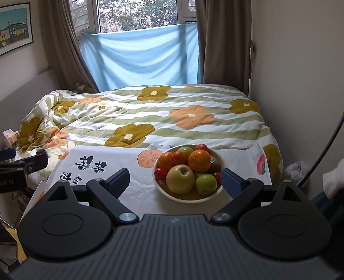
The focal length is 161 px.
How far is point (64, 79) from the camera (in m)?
1.541
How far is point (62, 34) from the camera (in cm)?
118.7
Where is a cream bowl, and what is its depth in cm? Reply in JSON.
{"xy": [165, 192], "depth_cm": 37.4}
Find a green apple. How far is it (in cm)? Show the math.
Location: (206, 184)
Edge pixels: (195, 186), (217, 183)
Apparent size = √((217 − 195)² + (186 − 183)²) = 22 px
Physical size ≈ 5.1 cm
Distance from the camera = focal length × physical size ÷ apparent size = 161 × 5.1 ÷ 22 = 37.3 cm
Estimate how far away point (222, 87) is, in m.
1.399
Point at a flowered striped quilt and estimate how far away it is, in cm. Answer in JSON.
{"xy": [161, 114], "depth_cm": 106.6}
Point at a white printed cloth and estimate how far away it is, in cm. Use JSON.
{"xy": [137, 190], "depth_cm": 41.0}
